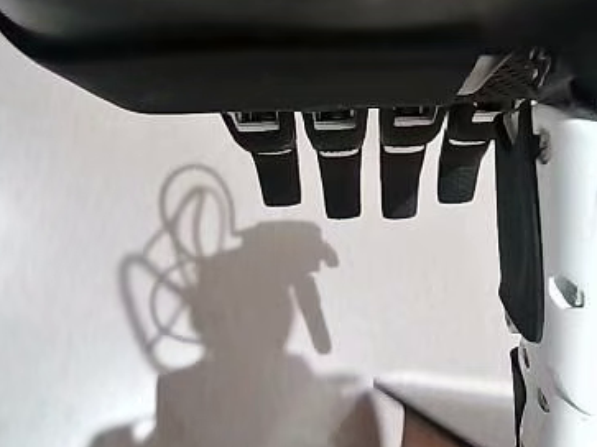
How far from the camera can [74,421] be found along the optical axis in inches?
21.32

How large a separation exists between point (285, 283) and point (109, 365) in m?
0.196

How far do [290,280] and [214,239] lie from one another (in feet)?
0.315

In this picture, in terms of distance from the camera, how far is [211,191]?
631 mm

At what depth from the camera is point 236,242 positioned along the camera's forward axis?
61.6cm

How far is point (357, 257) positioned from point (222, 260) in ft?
0.512

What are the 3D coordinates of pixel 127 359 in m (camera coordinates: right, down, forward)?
(-0.172, 0.139, 0.564)

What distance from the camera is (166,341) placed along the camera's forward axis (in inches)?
22.58

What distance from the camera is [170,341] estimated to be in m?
0.574

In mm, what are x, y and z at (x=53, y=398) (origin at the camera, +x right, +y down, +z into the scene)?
(-235, 171, 546)

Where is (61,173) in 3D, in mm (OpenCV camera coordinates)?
(-251, -52, 615)

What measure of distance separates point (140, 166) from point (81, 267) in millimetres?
126

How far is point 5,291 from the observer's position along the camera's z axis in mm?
571

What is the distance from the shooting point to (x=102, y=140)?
0.632m

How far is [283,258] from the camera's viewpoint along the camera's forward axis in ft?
2.027

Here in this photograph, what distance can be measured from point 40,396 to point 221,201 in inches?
10.41

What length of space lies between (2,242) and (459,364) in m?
0.511

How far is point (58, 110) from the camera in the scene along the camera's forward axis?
63.6 centimetres
